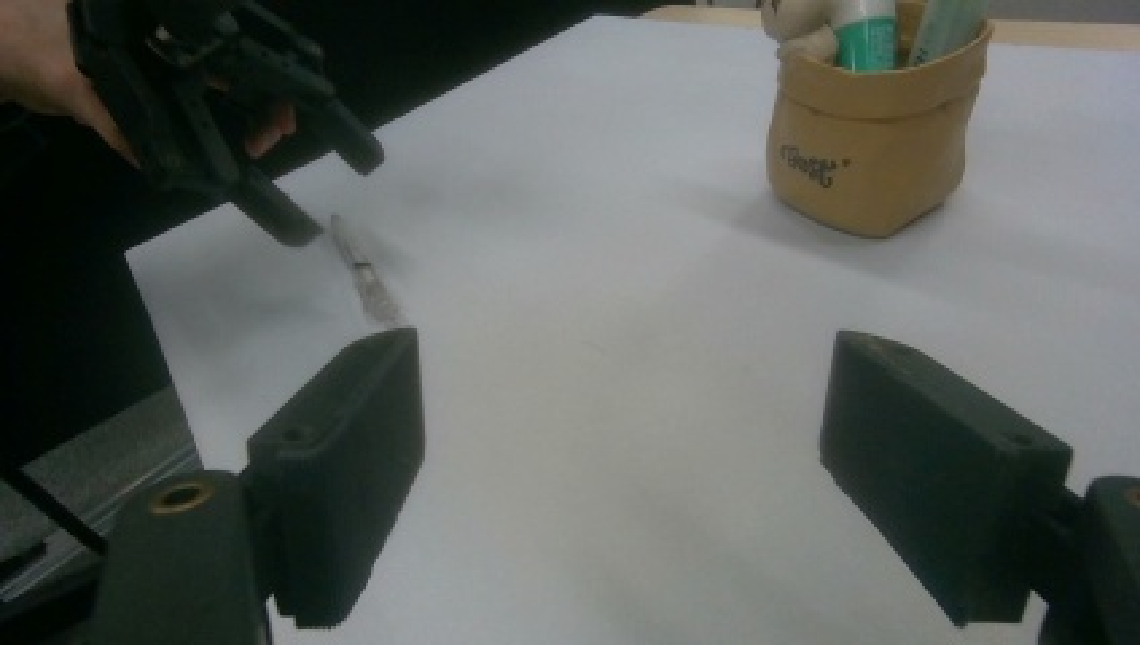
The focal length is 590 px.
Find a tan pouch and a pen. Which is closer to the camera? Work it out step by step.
Tan pouch: at (869, 127), depth ≈ 22.9 cm
Pen: at (383, 310), depth ≈ 31.2 cm
Compare the depths: 22.9 < 31.2
Closer to the camera: tan pouch
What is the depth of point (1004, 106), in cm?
31.8
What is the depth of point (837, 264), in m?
0.26
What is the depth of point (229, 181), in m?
0.26
